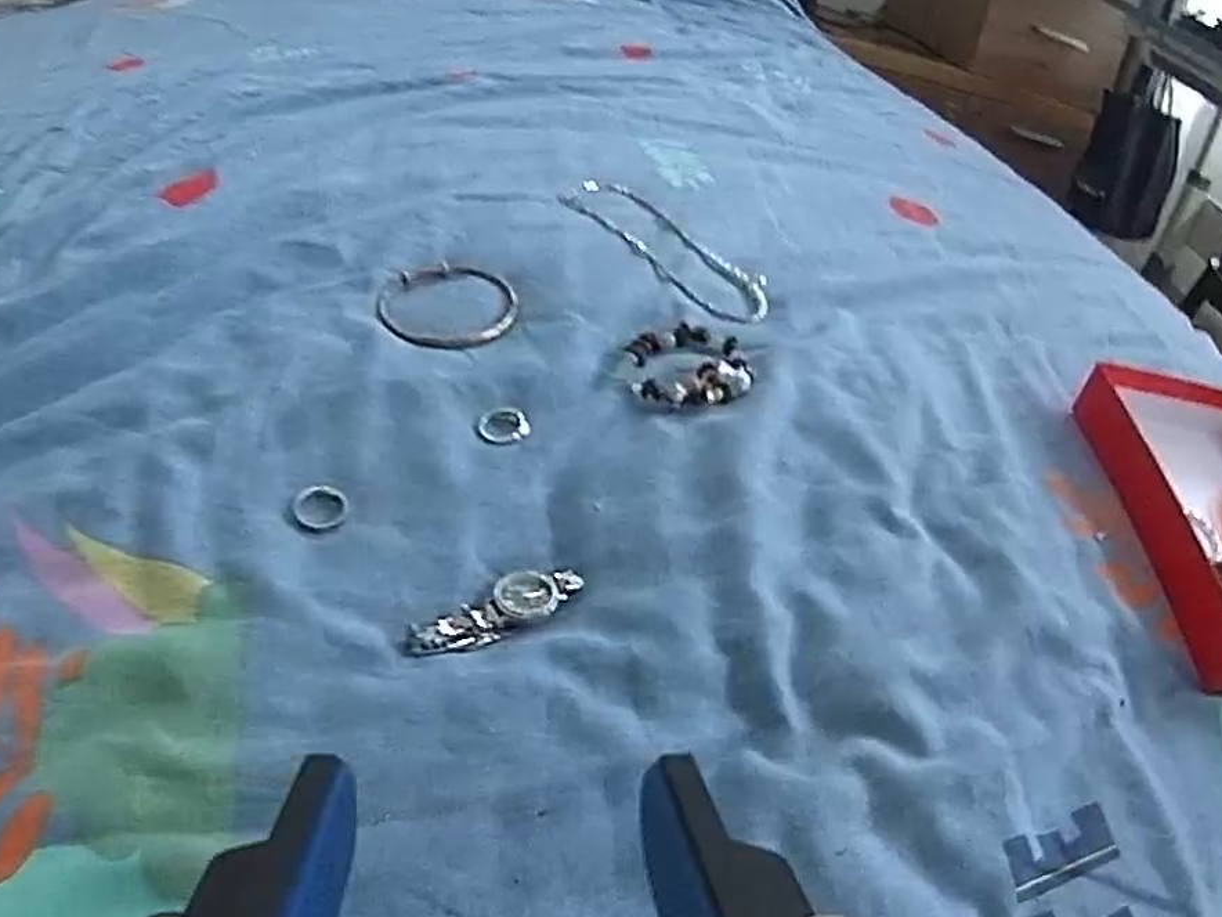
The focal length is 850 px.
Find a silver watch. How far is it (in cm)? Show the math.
Pixel: (523, 599)
Endpoints: (412, 653), (574, 572)
Apparent span = √((574 − 412)² + (653 − 572)²) = 181 px
Real span ≈ 6.8 cm
Depth = focal length × real span ÷ apparent span = 850 × 6.8 ÷ 181 = 31.9 cm
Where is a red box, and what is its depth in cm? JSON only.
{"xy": [1175, 443], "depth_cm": 41.4}
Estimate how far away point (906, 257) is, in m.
0.52
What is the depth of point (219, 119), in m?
0.57
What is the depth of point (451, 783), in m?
0.26
